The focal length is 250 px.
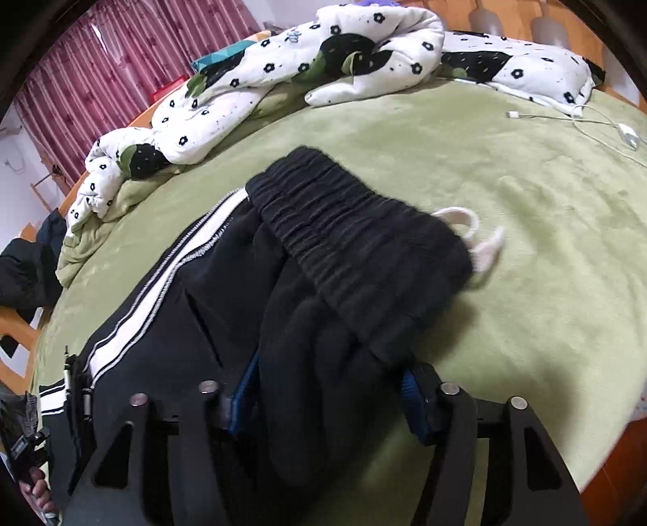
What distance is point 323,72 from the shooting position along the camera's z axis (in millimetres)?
409

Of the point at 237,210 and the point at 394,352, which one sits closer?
the point at 394,352

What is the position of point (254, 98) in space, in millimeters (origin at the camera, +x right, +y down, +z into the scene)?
(-173, -412, 456)

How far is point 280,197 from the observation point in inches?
4.75

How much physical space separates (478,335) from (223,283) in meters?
0.13

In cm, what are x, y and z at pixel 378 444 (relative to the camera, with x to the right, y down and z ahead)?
(2.2, 7.4, 8.9)

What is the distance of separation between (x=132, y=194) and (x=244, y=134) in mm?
387

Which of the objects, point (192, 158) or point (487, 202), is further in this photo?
point (192, 158)

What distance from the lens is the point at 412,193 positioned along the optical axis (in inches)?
6.98

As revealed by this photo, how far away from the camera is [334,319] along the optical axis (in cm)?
9.1

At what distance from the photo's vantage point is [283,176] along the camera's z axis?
0.13 meters

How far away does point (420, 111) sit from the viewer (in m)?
0.28

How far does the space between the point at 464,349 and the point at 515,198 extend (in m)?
0.12

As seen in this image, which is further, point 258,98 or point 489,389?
point 258,98

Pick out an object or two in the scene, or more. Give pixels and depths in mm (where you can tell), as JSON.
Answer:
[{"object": "white charging cable", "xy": [628, 135]}, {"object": "white drawstring", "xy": [487, 253], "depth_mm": 117}, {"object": "pants", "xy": [324, 283], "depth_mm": 93}]

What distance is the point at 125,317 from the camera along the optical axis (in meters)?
0.18

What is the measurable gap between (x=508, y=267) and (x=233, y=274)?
153 mm

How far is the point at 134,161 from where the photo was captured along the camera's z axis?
0.48 metres
